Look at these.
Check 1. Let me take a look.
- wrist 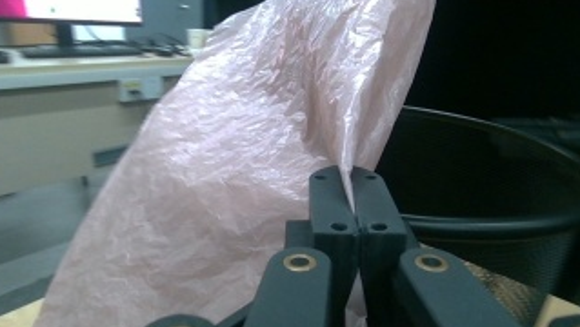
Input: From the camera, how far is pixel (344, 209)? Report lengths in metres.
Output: 0.09 metres
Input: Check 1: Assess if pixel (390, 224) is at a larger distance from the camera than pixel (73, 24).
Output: no
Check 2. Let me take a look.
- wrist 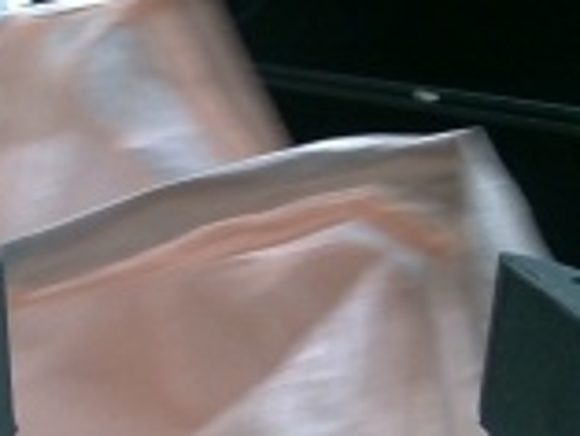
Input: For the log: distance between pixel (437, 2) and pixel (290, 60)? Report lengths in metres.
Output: 0.28 metres
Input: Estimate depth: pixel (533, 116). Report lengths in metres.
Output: 1.18 metres
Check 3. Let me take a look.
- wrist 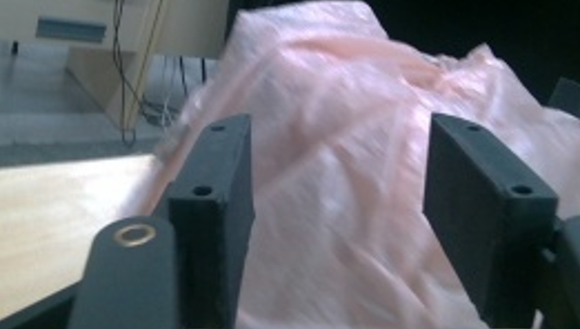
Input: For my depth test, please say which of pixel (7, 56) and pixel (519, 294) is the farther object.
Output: pixel (7, 56)
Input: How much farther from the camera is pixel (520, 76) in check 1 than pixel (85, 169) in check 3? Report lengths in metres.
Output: 0.50 metres
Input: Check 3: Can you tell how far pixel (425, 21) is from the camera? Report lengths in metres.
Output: 1.31 metres
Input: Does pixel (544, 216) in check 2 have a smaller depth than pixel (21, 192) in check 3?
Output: no
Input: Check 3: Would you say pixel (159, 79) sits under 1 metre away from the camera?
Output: no
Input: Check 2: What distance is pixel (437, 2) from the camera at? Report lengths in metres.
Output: 1.28 metres
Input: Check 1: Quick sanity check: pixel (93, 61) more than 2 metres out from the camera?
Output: no
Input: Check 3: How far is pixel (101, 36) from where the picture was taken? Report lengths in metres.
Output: 1.57 metres
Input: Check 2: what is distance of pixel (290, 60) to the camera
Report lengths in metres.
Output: 1.44 metres
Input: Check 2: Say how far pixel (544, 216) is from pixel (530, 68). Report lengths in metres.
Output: 0.21 metres
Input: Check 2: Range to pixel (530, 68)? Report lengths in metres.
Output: 1.20 metres
